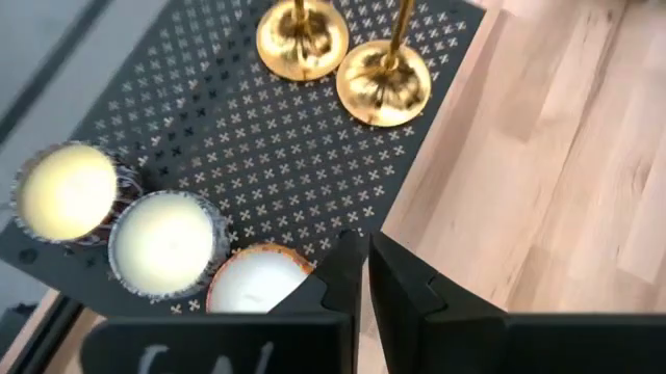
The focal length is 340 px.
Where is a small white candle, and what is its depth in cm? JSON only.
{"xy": [66, 193], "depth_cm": 19.0}
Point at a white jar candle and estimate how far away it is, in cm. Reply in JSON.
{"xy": [170, 239], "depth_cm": 18.6}
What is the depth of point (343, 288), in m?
0.07
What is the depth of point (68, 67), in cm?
125.7
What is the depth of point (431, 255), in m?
0.36
